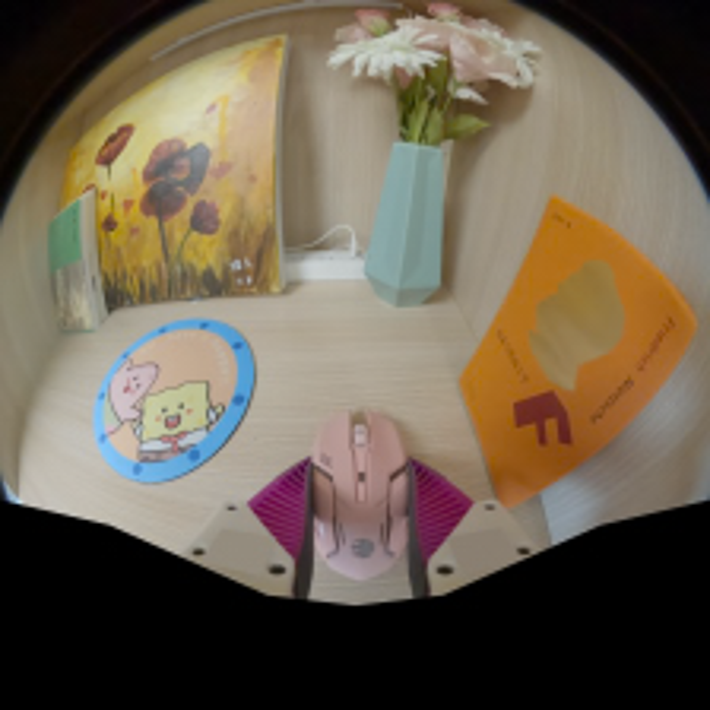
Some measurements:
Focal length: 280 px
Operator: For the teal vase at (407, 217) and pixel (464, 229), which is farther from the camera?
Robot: The farther one is pixel (464, 229).
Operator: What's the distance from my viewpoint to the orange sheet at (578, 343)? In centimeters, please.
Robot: Maybe 11.5 cm.
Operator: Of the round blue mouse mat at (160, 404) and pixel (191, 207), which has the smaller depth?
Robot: The round blue mouse mat at (160, 404).
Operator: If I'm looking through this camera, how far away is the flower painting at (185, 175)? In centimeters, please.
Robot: Roughly 24.1 cm from the viewpoint.
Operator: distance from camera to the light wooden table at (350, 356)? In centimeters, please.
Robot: I'd say 27.9 cm.
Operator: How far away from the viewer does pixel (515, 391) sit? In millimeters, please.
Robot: 170 mm from the camera.
